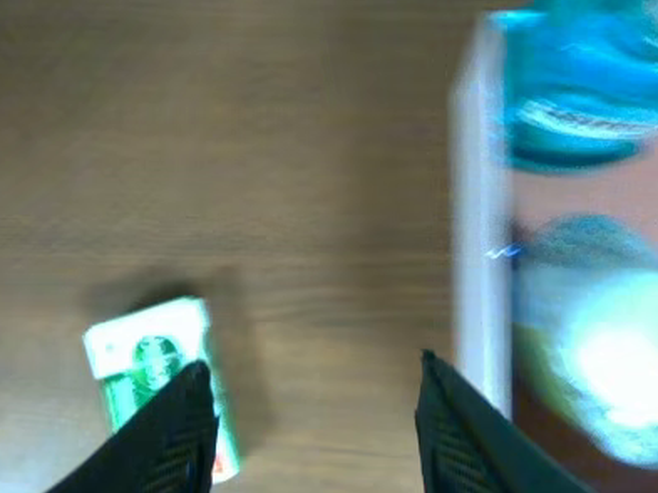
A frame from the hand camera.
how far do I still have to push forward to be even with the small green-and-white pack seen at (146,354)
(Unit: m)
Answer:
0.133
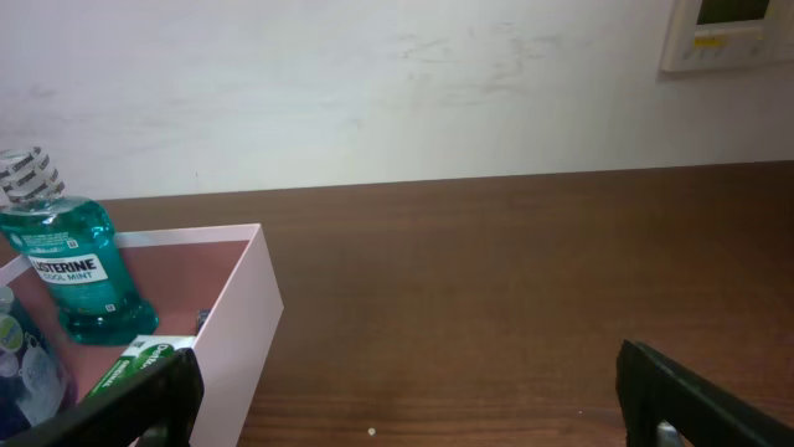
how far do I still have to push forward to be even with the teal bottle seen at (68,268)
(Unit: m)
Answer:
0.193
